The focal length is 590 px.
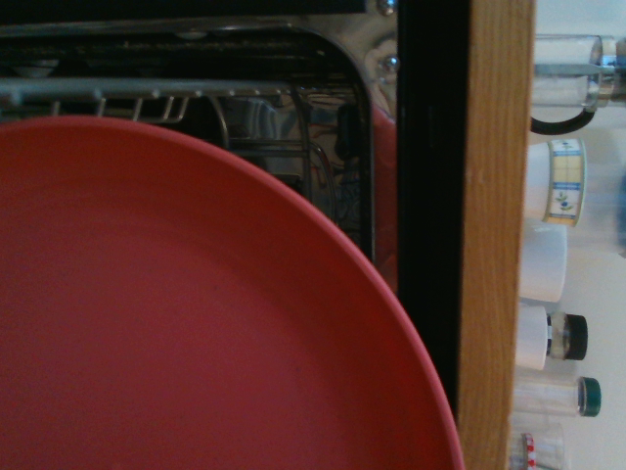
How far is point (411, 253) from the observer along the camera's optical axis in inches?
12.95

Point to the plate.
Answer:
(186, 313)

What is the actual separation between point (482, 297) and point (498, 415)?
2.24 inches

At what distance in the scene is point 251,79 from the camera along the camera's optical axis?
359mm

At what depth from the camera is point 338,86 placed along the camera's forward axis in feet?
1.112

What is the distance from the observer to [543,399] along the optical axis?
938mm

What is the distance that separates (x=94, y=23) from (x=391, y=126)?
175 mm

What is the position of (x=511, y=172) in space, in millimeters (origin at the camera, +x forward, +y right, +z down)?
(262, 86, -25)

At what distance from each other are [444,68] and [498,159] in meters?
0.051

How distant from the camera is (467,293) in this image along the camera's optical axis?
0.904 ft

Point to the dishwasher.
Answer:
(294,137)

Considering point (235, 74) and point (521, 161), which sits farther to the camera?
point (235, 74)

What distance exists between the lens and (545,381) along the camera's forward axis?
935mm

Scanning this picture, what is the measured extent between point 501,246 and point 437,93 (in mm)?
79

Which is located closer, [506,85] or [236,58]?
[506,85]

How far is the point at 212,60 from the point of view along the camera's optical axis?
354 millimetres

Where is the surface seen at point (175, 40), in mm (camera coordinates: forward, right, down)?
(340, -79, -107)

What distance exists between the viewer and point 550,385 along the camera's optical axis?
3.062 ft
